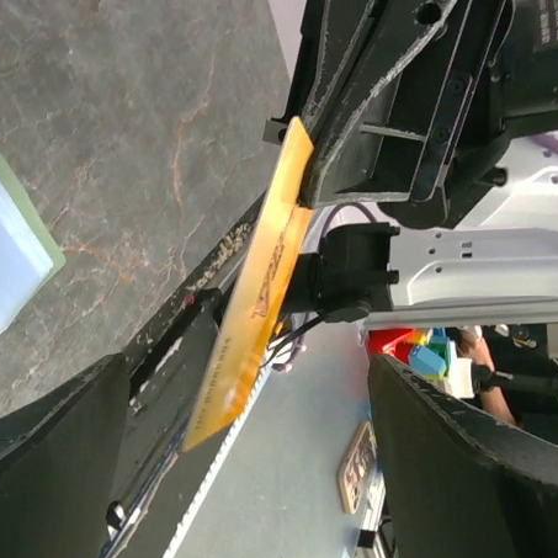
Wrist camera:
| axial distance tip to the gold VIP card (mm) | 19 |
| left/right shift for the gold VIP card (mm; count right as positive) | 2 |
